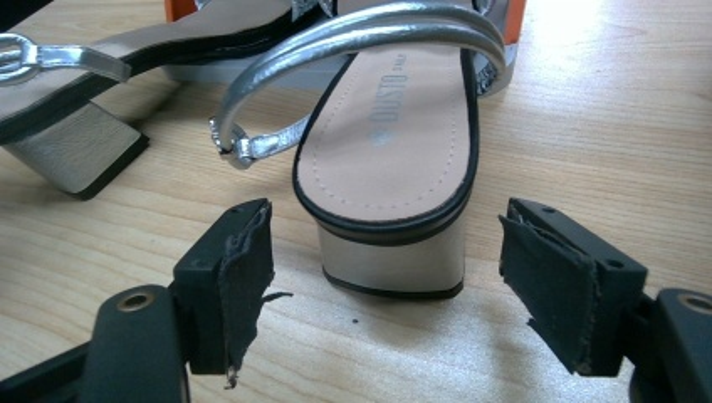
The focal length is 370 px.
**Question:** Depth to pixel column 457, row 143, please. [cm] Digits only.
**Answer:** 10.3

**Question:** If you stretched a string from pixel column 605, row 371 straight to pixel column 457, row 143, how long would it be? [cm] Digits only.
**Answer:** 6.2

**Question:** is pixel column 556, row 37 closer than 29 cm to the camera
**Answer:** yes

